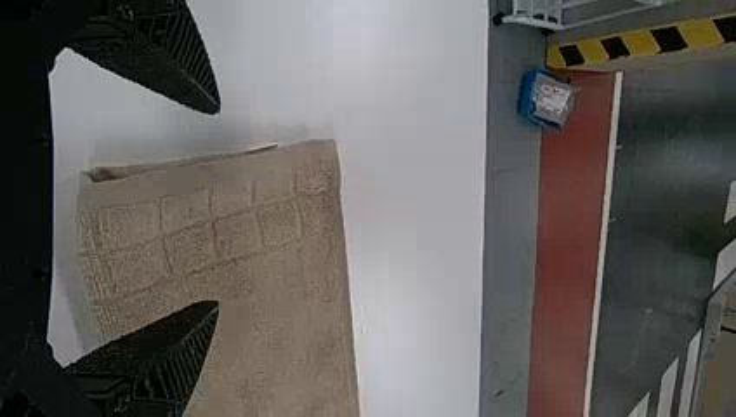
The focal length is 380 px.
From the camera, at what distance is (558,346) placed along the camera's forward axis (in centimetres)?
240.9

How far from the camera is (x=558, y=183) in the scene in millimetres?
2124

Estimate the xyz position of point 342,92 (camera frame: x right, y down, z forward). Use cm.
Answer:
(-1.9, -8.7, 28.8)

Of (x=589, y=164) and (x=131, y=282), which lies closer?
(x=131, y=282)

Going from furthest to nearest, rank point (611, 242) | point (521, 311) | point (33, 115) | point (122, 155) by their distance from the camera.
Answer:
1. point (611, 242)
2. point (521, 311)
3. point (122, 155)
4. point (33, 115)

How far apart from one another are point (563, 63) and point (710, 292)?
16.938 ft

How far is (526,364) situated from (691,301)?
12.265 feet

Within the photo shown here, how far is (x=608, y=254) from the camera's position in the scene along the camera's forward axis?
2704mm

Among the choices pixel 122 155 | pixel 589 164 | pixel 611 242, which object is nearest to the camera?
pixel 122 155

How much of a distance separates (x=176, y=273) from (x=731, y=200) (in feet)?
22.84

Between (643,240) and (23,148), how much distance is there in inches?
152.44

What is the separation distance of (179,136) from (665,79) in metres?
3.79

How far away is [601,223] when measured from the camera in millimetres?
2560

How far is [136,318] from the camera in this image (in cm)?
22.5

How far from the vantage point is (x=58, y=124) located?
7.50 inches

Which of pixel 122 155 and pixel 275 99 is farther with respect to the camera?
pixel 275 99

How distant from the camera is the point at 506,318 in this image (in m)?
1.98

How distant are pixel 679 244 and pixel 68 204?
194.22 inches

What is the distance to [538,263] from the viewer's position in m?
2.11

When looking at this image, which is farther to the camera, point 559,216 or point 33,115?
point 559,216

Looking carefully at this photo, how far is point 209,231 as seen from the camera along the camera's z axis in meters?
0.24

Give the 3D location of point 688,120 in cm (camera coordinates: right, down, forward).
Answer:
(294.7, -79.3, 342.4)

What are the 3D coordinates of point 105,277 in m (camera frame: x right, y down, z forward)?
(-0.147, 0.039, 0.208)
